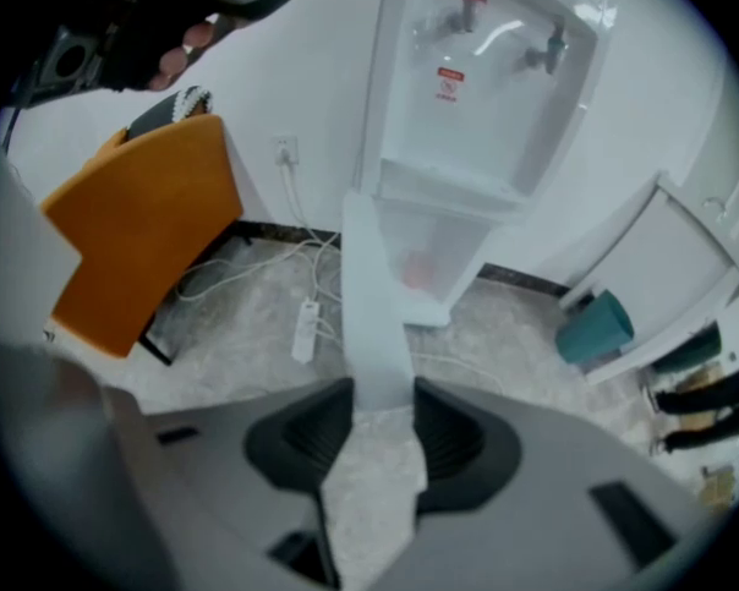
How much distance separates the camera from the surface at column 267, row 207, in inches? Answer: Roughly 24.3 in.
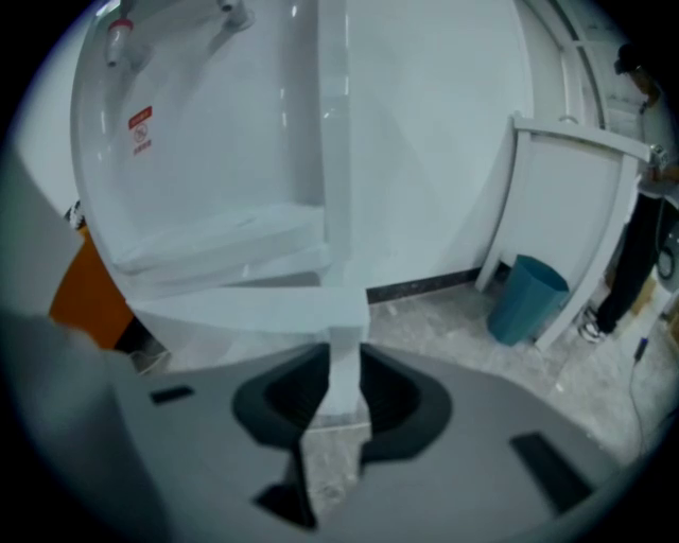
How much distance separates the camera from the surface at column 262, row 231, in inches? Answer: Roughly 3.9 in.
